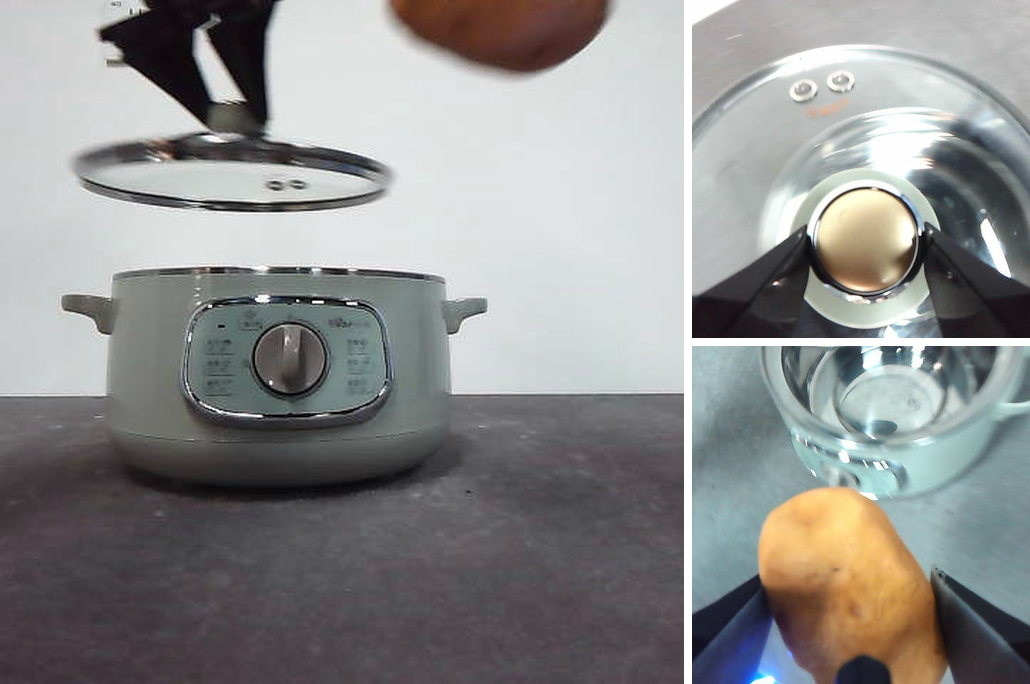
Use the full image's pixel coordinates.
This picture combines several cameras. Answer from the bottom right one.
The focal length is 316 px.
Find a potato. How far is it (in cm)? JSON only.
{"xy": [850, 595], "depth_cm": 9.3}
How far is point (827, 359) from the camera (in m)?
0.387
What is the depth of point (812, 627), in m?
0.094
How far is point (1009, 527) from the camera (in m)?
0.357
